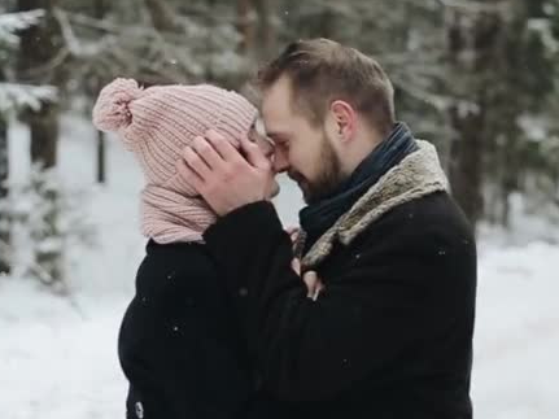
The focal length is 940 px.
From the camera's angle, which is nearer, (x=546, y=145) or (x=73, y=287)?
(x=73, y=287)

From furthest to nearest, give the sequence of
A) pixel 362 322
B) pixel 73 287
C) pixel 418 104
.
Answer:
1. pixel 418 104
2. pixel 73 287
3. pixel 362 322

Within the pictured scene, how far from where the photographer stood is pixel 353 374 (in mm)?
2237

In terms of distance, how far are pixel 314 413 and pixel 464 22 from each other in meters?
19.8

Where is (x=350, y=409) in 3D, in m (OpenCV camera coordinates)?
(0.18, 0.51, 2.38)

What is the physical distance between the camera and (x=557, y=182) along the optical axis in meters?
28.2

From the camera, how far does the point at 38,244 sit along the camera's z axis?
13936 millimetres

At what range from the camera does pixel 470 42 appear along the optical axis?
70.2 feet

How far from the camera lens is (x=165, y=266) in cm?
232

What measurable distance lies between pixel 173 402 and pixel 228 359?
0.19 meters

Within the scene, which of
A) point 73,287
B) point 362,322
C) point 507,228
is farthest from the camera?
point 507,228

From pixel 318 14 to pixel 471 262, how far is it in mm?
22105

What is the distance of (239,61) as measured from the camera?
1740 cm

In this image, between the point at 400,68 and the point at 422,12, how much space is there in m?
7.20

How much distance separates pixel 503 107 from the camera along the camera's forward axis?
21077 millimetres

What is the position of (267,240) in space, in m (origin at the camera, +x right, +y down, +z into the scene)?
(-0.03, 0.08, 2.28)

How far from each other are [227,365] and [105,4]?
1892cm

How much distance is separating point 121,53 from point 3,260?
3727 millimetres

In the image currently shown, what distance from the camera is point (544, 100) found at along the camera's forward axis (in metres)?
23.5

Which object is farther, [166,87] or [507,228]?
[507,228]

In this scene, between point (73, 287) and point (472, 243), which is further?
point (73, 287)

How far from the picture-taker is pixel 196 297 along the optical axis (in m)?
2.28

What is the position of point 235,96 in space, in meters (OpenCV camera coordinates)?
(-0.11, -0.29, 2.41)
